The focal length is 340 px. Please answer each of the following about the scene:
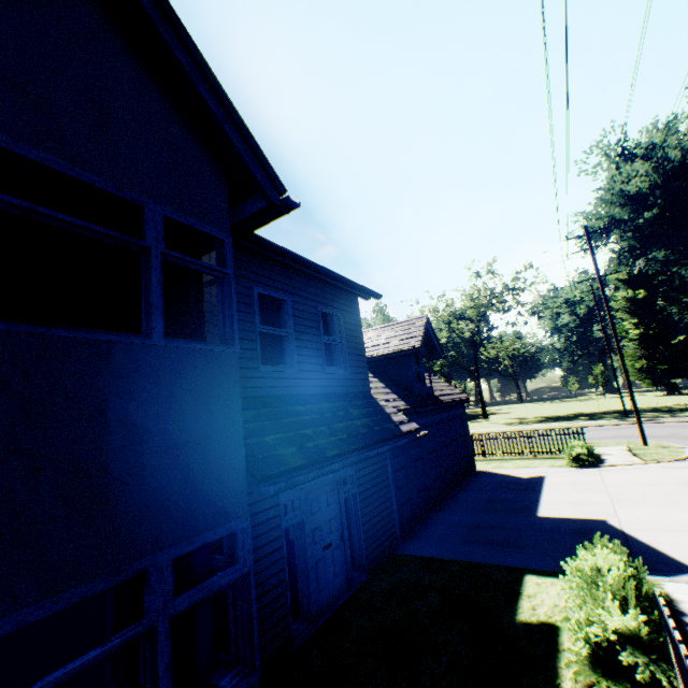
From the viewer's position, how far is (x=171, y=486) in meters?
3.29

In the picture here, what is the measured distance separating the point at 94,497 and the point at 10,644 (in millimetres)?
7426

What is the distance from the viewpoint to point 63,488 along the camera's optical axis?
2.61m

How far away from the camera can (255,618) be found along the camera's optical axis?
374 centimetres

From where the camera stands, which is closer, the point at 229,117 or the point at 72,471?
the point at 72,471

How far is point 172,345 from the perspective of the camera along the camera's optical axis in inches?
141

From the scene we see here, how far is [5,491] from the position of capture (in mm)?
2350

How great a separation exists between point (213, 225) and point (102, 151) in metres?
1.29

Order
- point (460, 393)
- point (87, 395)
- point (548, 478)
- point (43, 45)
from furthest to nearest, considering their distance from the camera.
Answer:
point (460, 393) → point (548, 478) → point (43, 45) → point (87, 395)

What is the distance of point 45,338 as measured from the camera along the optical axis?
8.89 feet

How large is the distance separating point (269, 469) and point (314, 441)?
127 centimetres

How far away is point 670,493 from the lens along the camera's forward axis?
33.1ft

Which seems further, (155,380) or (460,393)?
(460,393)

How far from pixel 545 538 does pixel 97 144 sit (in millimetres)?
11054

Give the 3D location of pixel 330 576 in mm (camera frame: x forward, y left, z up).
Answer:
(6629, 259, -4485)

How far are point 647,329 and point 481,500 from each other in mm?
59460

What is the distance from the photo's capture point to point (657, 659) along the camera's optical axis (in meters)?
3.94

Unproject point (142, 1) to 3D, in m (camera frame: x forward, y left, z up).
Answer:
(3.52, 2.06, 3.51)

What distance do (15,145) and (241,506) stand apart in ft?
12.9

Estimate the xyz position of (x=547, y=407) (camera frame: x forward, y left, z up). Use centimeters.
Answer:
(5594, -3313, -1040)

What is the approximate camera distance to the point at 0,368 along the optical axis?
245cm

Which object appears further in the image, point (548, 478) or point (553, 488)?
point (548, 478)

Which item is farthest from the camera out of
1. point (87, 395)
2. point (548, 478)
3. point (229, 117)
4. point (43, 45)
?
point (548, 478)
